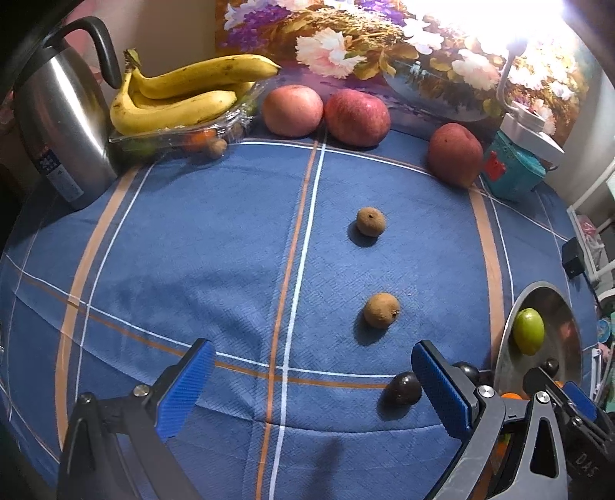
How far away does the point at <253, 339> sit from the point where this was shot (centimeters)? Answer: Approx. 16.3 cm.
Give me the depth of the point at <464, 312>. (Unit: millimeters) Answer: Approx. 184 mm.
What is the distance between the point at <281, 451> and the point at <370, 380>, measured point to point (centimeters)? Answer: Approx. 8.5 cm.
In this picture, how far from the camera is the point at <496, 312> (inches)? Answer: Approx. 7.4 in.
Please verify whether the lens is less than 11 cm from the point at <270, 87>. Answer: Nope.
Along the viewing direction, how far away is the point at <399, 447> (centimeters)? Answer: Approx. 13.7 cm.
